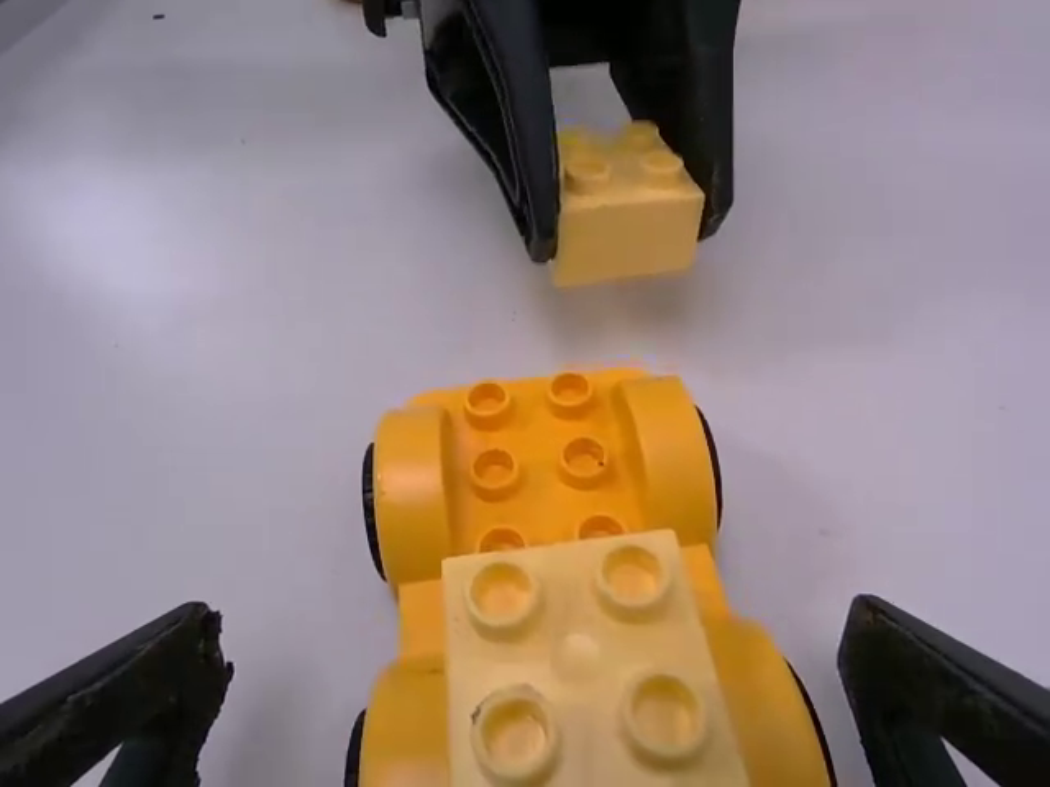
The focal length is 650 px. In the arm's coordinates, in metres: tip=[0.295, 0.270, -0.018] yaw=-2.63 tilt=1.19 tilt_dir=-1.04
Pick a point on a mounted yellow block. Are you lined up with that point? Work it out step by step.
Mounted yellow block: pixel (573, 650)
Spot straight below the gripper: (531, 636)
Offset right in the image ≈ 0.005 m
Offset up in the image ≈ -0.009 m
Image right, in the arm's axes = (cos(yaw), sin(yaw)) = (cos(-2.63), sin(-2.63)) = (-0.872, -0.490)
Image up, in the arm's axes = (-sin(yaw), cos(yaw)) = (0.490, -0.872)
Move = offset right × image right + offset up × image up = 0.005 × (-0.872, -0.490) + (-0.009) × (0.490, -0.872) = (-0.009, 0.005) m
Goal = tip + move = (0.295, 0.270) + (-0.009, 0.005) = (0.286, 0.275) m
Distance to move = √((-0.009)² + 0.005²) = 0.010 m
Lined up (within 0.02 m)? 0.010 < 0.02, so yes
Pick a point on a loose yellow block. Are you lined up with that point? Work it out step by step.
Loose yellow block: pixel (625, 238)
Spot straight below the gripper: (531, 636)
Offset right in the image ≈ 0.021 m
Offset up in the image ≈ 0.080 m
Image right, in the arm's axes = (cos(yaw), sin(yaw)) = (cos(-2.63), sin(-2.63)) = (-0.872, -0.490)
Image up, in the arm's axes = (-sin(yaw), cos(yaw)) = (0.490, -0.872)
Move = offset right × image right + offset up × image up = 0.021 × (-0.872, -0.490) + 0.080 × (0.490, -0.872) = (0.021, -0.080) m
Goal = tip + move = (0.295, 0.270) + (0.021, -0.080) = (0.316, 0.190) m
Distance to move = √(0.021² + (-0.080)²) = 0.083 m
Lined up (within 0.02 m)? 0.083 ≥ 0.02, so no
